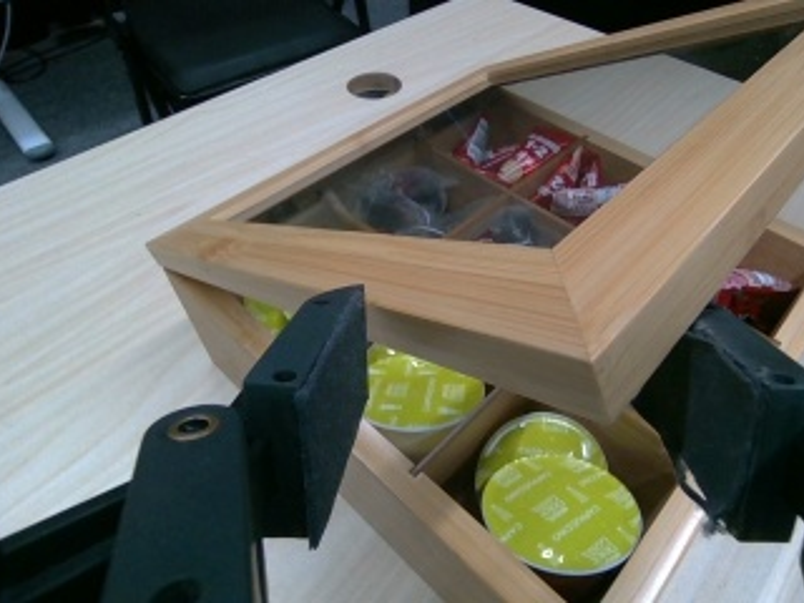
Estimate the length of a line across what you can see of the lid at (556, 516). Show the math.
True span ≈ 5.2 cm
Endpoints: (483, 516), (639, 516)
Span in the image = 639 - 483 = 156 px
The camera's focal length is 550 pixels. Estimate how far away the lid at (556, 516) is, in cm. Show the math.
Distance from the camera = focal length × true span / span in the image = 550 × 5.2 / 156 = 18.3 cm
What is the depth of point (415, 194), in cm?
28.5
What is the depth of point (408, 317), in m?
0.107
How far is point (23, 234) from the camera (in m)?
0.358
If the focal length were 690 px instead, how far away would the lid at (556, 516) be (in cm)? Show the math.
Distance from the camera = focal length × true span / span in the image = 690 × 5.2 / 156 = 23.0 cm
